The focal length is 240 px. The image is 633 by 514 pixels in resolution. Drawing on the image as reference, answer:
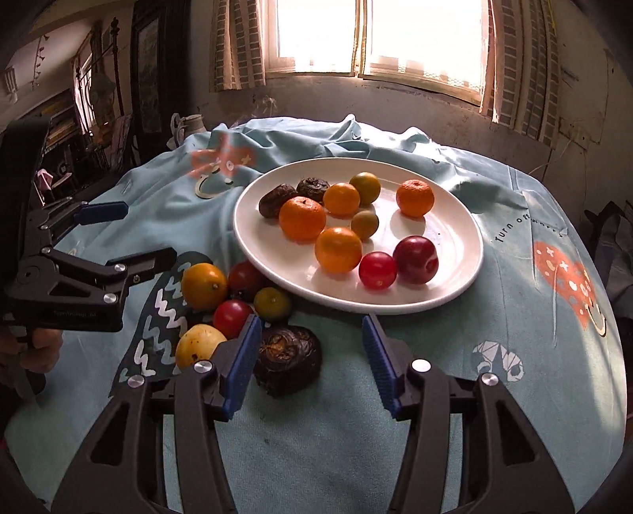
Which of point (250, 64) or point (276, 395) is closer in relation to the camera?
point (276, 395)

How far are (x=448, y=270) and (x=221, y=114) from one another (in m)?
1.520

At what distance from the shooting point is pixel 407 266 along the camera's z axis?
0.583 feet

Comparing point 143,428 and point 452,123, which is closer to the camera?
point 143,428

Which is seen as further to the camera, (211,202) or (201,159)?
(201,159)

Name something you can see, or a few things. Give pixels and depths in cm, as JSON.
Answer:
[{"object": "wrinkled dark fruit", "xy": [287, 361], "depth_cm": 13.1}, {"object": "yellow fruit", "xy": [197, 346], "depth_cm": 12.6}]

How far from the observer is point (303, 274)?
0.202 meters

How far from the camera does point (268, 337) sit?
14.6 cm

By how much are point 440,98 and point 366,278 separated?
0.988 meters

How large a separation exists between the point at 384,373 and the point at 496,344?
137mm

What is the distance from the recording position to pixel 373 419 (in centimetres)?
11.1

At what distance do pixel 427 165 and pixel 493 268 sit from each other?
208 mm

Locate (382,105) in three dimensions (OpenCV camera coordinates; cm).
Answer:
(29.9, -66.0, 87.1)

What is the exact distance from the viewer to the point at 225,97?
3.727ft

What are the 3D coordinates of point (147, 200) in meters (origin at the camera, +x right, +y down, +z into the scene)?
(-0.234, -0.081, 0.278)

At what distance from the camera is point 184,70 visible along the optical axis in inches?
41.15

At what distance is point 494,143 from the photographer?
2.373 ft

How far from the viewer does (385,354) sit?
0.278ft
